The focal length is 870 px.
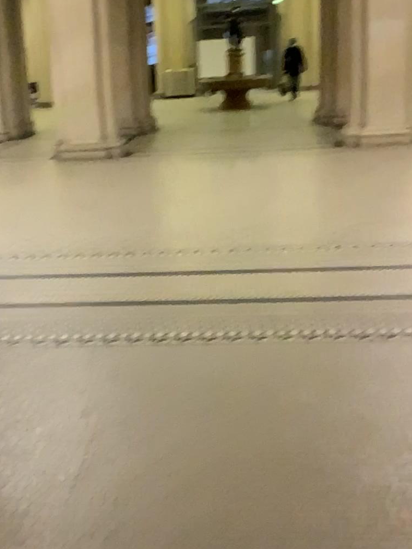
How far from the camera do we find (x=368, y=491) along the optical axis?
9.26 ft

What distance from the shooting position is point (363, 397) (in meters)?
3.61

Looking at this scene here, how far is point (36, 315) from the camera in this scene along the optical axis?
4.83 meters

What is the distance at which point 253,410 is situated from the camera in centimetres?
351

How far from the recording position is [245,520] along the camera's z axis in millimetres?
2663

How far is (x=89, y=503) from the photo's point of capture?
2.77 m

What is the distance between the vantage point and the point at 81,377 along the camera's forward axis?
390 centimetres
